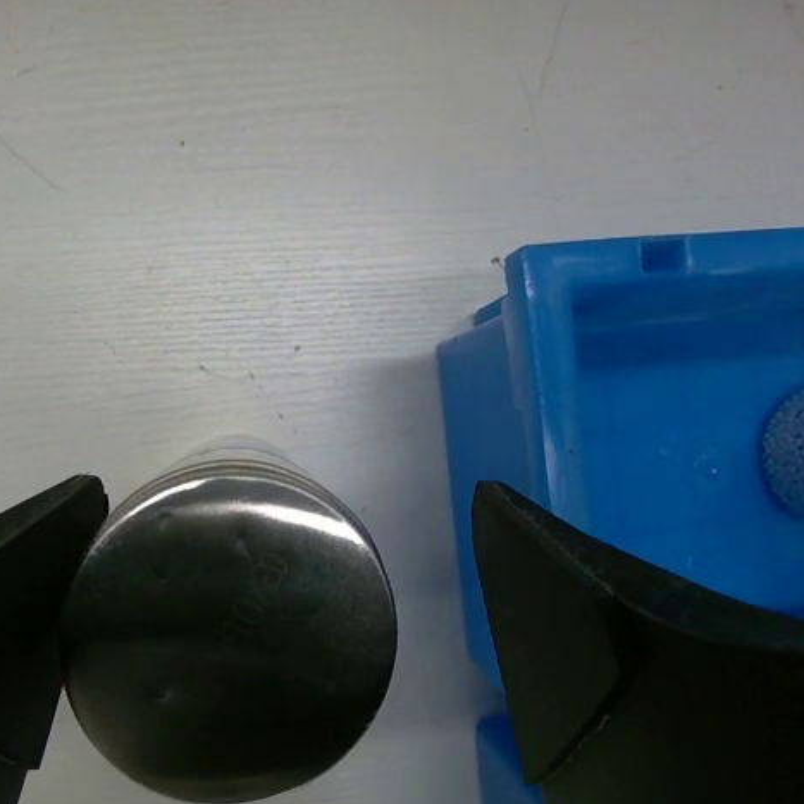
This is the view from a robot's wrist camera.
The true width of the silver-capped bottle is 57 mm.
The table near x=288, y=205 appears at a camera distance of 267 mm.
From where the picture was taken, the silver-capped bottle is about 112 mm away.
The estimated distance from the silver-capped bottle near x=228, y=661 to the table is 199 mm.
